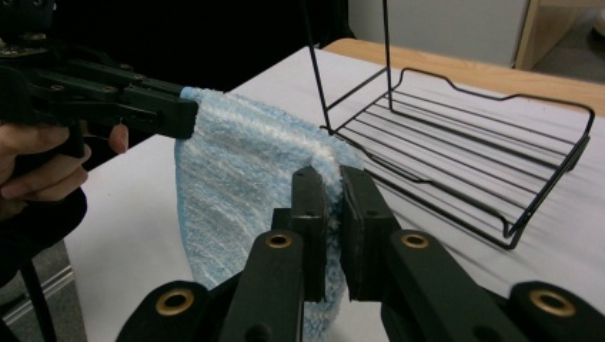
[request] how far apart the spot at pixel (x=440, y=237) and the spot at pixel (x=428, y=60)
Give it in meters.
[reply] Around 0.360 meters.
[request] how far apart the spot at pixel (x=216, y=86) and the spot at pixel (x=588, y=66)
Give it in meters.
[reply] Around 1.641 meters.
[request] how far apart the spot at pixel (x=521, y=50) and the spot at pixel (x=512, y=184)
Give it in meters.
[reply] Around 1.307 meters.
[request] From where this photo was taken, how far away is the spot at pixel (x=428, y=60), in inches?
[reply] Around 20.3 inches.
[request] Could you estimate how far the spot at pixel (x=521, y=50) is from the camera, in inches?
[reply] Around 49.7 inches.
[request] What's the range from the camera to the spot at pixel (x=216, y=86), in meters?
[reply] Around 1.468 meters.
